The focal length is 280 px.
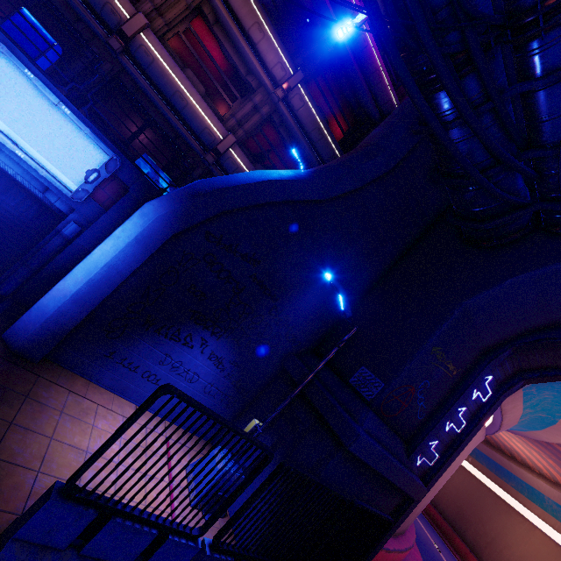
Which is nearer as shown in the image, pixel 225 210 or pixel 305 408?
pixel 225 210

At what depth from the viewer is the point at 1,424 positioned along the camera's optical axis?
15.3 feet

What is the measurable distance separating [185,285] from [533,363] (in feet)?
37.4

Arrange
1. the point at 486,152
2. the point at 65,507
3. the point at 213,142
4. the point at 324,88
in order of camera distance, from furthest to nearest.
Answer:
1. the point at 324,88
2. the point at 213,142
3. the point at 486,152
4. the point at 65,507

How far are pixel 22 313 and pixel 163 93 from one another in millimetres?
10102

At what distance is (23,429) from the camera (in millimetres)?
4887

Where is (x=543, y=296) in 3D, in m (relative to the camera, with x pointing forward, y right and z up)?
(7.57, 7.11, -0.44)

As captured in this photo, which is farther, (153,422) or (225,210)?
(153,422)

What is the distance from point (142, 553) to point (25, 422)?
9.96ft

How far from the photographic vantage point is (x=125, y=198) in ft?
25.2

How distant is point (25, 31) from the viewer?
21.9 feet

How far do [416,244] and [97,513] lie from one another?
10.8 meters

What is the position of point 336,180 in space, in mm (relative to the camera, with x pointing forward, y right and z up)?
(7977, 1583, 2854)

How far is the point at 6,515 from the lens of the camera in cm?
381

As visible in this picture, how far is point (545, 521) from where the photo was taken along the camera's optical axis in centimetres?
2631

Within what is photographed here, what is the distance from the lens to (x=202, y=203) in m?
6.70

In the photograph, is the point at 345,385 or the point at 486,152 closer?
the point at 486,152

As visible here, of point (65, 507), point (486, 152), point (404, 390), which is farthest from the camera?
point (404, 390)

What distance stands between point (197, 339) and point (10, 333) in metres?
4.00

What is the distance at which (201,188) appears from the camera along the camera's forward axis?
22.1 feet

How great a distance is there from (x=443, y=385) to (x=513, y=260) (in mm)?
4029

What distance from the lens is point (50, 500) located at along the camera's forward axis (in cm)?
340

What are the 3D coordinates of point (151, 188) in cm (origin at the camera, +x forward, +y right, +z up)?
(782, -360, 258)
